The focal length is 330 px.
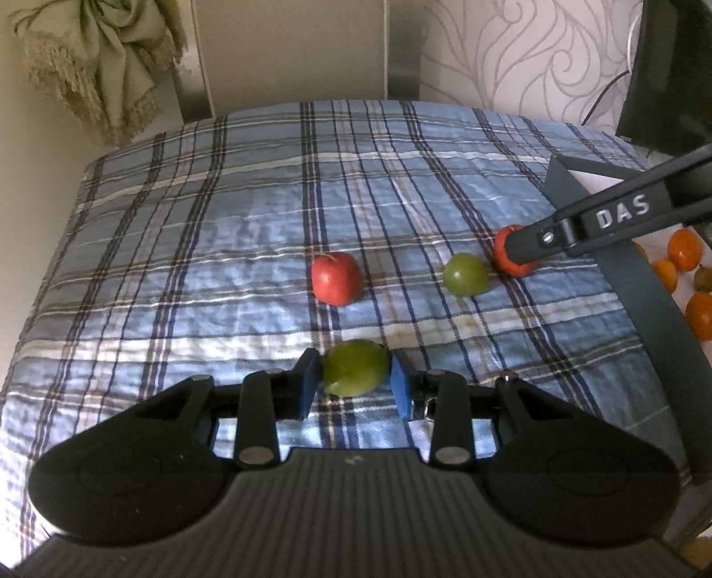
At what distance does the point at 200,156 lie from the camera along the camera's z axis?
33.9 centimetres

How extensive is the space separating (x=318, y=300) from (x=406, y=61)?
1.390 ft

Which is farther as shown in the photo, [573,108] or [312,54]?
[573,108]

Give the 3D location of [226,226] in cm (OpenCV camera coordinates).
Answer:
(-10.5, -4.4, 25.6)

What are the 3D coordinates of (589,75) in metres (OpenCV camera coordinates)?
(0.490, -0.428, 0.463)

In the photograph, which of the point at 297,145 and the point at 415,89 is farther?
the point at 415,89

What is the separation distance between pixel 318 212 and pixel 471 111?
0.292 m

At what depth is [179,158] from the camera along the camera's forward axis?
34.0 cm

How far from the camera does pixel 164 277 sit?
0.218m

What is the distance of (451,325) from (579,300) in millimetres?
100

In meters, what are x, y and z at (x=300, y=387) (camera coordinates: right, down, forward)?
(-0.019, 0.036, 0.108)

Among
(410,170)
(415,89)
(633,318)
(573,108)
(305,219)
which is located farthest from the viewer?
(573,108)

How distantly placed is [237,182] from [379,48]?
316 mm

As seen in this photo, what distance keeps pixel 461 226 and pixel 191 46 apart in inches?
18.47

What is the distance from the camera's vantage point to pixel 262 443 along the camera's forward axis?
2.57 inches

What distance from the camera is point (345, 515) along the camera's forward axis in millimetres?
42

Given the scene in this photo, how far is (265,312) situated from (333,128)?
256 millimetres

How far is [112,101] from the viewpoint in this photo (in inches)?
12.05

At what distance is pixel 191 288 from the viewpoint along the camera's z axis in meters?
0.210

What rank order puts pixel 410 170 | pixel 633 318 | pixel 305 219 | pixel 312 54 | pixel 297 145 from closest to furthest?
pixel 633 318
pixel 305 219
pixel 410 170
pixel 297 145
pixel 312 54

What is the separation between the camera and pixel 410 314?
0.629 feet

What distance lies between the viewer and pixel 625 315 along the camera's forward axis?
0.583 feet

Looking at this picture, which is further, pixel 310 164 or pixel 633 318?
pixel 310 164
